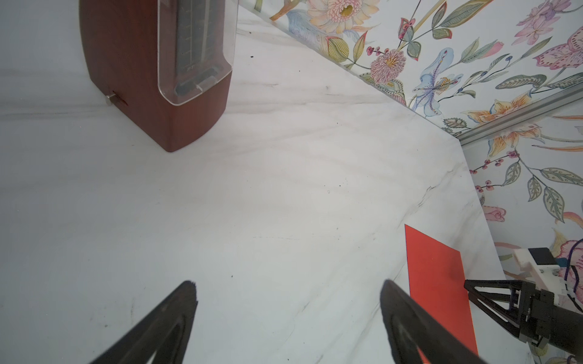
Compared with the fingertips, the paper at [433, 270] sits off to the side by 0.28 meters to the right.
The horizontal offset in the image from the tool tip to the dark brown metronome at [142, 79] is 0.11 meters to the left.
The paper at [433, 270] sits 0.39 meters from the camera.
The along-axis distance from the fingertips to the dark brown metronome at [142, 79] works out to 0.12 meters.
